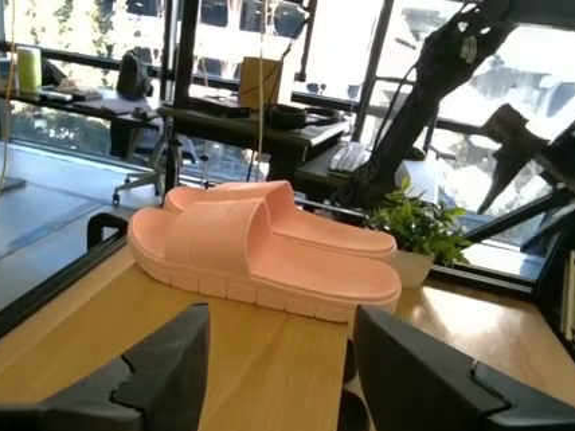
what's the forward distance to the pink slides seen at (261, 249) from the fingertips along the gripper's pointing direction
Roughly 260 millimeters.
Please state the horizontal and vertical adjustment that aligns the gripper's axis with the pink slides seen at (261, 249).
Right by 4 millimeters, down by 77 millimeters.
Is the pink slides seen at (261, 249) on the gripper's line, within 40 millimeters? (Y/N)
N.
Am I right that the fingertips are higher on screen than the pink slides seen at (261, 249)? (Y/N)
N.
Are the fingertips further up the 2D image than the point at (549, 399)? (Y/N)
Y.
